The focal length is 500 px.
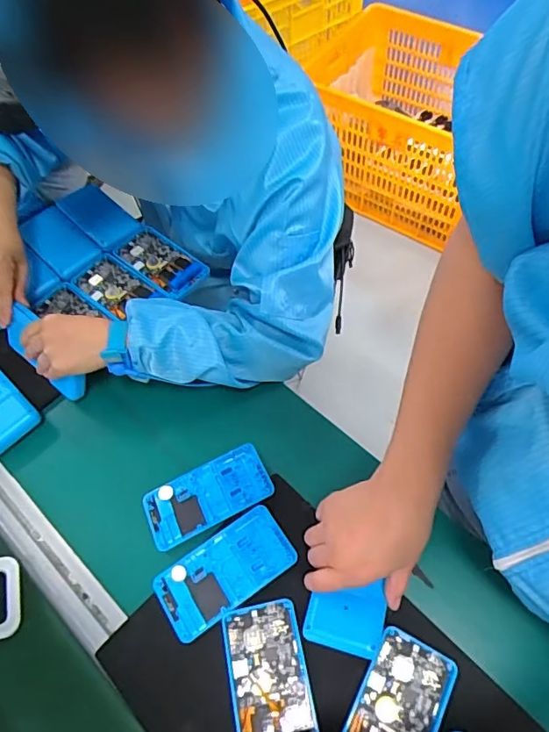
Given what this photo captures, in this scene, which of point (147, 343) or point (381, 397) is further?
point (381, 397)

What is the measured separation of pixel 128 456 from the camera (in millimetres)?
598

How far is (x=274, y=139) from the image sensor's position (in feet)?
1.889

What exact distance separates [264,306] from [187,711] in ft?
1.334

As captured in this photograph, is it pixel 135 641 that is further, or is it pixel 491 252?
pixel 135 641

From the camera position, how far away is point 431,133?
4.574 feet

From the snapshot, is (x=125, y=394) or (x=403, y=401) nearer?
(x=403, y=401)

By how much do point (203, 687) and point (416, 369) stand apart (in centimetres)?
35.4

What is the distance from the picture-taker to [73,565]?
1.780 ft

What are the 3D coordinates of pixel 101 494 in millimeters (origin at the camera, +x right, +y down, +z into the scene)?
(-199, 147, 579)

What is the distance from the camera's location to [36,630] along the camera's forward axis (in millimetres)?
517

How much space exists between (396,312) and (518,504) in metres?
1.159

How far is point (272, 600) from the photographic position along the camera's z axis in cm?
49.5

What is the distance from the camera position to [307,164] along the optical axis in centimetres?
55.3

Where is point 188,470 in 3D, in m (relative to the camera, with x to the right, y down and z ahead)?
(-0.098, 0.120, 0.579)

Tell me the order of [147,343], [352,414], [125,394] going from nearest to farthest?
[147,343]
[125,394]
[352,414]

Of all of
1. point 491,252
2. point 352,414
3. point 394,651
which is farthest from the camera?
point 352,414

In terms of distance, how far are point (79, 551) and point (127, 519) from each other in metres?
0.059

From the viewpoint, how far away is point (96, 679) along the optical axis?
50.0 centimetres

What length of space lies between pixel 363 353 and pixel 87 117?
104.4 cm

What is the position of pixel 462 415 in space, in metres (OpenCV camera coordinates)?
(0.155, 0.041, 0.414)

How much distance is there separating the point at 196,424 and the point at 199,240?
11.04 inches

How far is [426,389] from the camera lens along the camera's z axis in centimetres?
41.4
